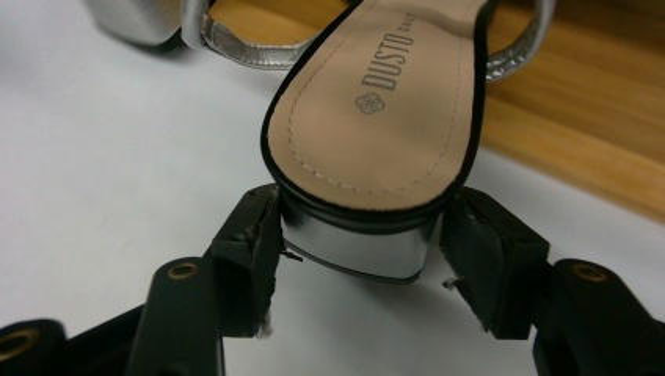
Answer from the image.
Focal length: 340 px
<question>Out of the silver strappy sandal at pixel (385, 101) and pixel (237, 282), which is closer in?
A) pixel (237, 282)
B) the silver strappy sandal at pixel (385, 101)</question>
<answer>A</answer>
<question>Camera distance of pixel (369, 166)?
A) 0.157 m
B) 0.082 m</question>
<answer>B</answer>
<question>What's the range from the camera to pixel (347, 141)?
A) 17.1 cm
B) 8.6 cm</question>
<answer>B</answer>
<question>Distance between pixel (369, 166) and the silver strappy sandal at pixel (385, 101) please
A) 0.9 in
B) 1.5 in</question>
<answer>A</answer>
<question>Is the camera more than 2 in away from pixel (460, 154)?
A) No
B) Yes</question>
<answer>B</answer>
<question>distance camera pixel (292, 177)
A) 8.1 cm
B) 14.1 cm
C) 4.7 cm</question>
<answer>A</answer>
